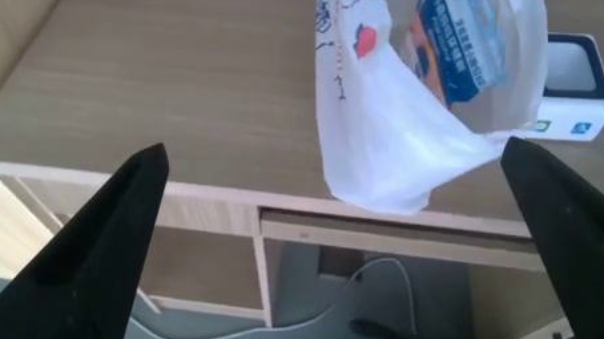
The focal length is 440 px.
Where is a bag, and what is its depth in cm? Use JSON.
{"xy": [403, 144], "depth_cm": 33.9}
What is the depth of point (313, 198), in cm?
44.7
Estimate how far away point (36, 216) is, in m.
0.667
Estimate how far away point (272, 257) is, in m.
0.807
